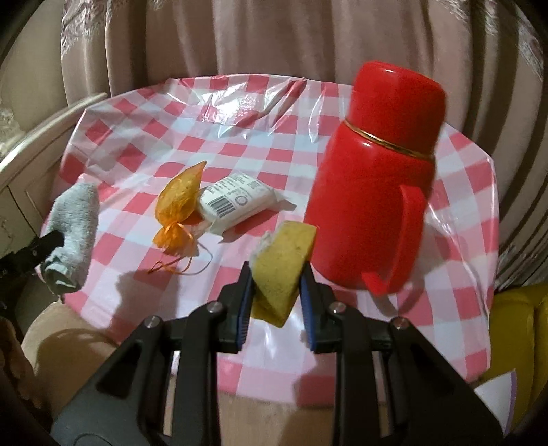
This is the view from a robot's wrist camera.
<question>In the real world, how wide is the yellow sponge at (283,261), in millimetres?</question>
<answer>About 27 millimetres.</answer>
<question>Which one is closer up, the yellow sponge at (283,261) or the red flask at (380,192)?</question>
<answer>The yellow sponge.</answer>
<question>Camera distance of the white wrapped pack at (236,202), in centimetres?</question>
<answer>About 27.3 centimetres.</answer>
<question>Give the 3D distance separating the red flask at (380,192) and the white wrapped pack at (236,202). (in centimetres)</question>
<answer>About 18.1 centimetres.</answer>
